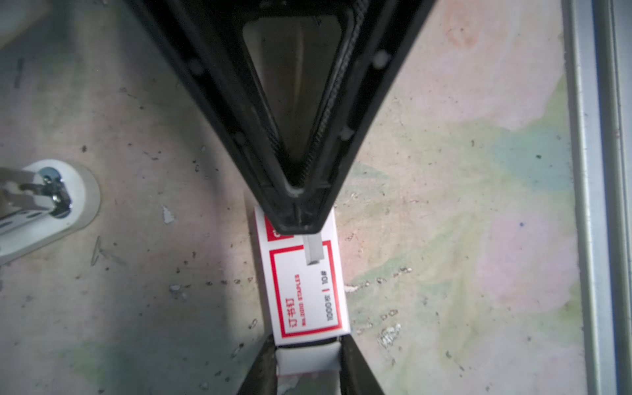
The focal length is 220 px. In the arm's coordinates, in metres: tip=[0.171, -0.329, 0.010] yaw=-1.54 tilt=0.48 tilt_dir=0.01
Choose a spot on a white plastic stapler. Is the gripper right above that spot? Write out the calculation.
White plastic stapler: at (51, 201)
Spot straight below the gripper: (305, 343)
Error right in the image ≈ -0.099 m
Error up in the image ≈ 0.057 m
Image right, in the arm's axes = (cos(yaw), sin(yaw)) = (cos(-1.54), sin(-1.54)) = (0.031, -1.000)
Image up, in the arm's axes = (-sin(yaw), cos(yaw)) = (1.000, 0.031)
Move = error right × image right + error up × image up = -0.099 × (0.031, -1.000) + 0.057 × (1.000, 0.031) = (0.054, 0.101) m
Target = tip + move = (0.171, -0.329) + (0.054, 0.101) = (0.225, -0.228) m
Distance to move = √(0.054² + 0.101²) = 0.115 m
Lined up (within 0.02 m)? 0.115 ≥ 0.02, so no
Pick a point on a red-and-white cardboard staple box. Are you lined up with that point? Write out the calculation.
Red-and-white cardboard staple box: at (307, 294)
Spot straight below the gripper: (305, 343)
Error right in the image ≈ 0.001 m
Error up in the image ≈ 0.023 m
Image right, in the arm's axes = (cos(yaw), sin(yaw)) = (cos(-1.54), sin(-1.54)) = (0.031, -1.000)
Image up, in the arm's axes = (-sin(yaw), cos(yaw)) = (1.000, 0.031)
Move = error right × image right + error up × image up = 0.001 × (0.031, -1.000) + 0.023 × (1.000, 0.031) = (0.023, 0.000) m
Target = tip + move = (0.171, -0.329) + (0.023, 0.000) = (0.194, -0.329) m
Distance to move = √(0.023² + 0.000²) = 0.023 m
Lined up (within 0.02 m)? 0.023 ≥ 0.02, so no
